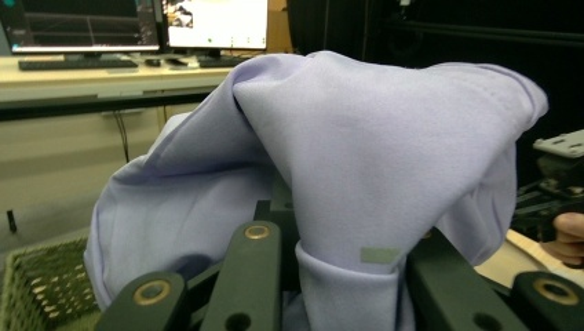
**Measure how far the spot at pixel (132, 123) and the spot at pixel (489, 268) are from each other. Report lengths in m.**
Somewhere around 1.403 m.

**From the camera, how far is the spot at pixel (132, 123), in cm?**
The camera is 135.1 cm from the spot at pixel (132, 123).

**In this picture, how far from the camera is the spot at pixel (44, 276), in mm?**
Looks like 341 mm.

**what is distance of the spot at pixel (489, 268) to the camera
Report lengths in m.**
Roughly 0.509 m.

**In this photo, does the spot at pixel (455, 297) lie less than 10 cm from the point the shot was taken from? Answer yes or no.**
yes

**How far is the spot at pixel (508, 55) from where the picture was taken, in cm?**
Around 102.5 cm.

